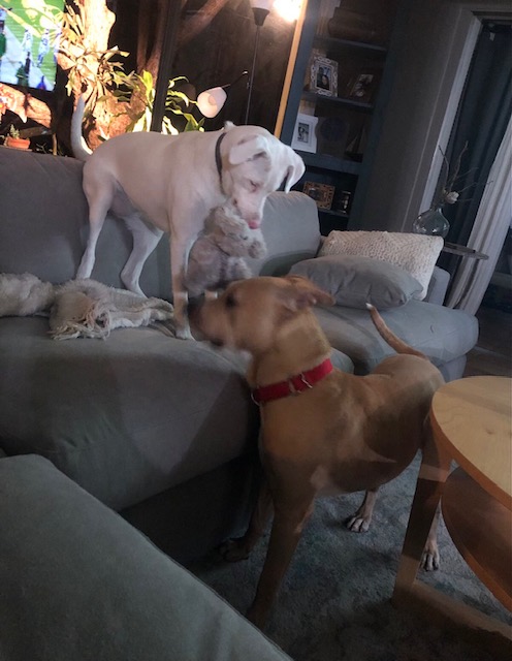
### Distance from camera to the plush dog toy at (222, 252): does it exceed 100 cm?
Yes.

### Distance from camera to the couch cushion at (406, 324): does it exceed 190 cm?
Yes.

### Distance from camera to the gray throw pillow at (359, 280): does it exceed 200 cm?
Yes.

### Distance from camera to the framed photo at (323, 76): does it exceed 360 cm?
Yes.

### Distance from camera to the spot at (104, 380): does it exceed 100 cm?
Yes.

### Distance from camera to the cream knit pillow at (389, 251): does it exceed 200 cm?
Yes.

